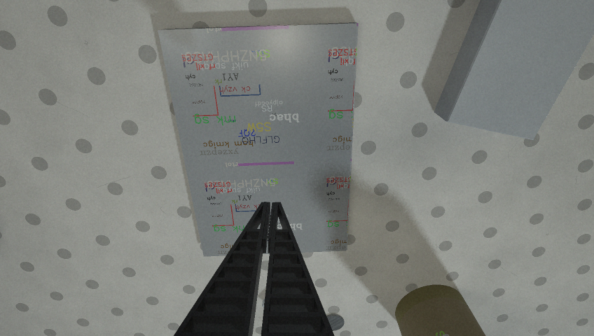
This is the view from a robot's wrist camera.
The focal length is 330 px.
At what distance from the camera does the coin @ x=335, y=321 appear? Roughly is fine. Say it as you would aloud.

thirteen inches

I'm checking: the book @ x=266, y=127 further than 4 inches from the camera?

yes

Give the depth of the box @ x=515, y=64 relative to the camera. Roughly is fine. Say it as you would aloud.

eight inches

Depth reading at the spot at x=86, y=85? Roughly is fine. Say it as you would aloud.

nine inches

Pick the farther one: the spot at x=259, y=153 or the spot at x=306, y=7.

the spot at x=259, y=153

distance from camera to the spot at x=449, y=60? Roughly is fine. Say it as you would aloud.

nine inches

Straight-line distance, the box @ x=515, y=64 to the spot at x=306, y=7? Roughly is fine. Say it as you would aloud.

five inches

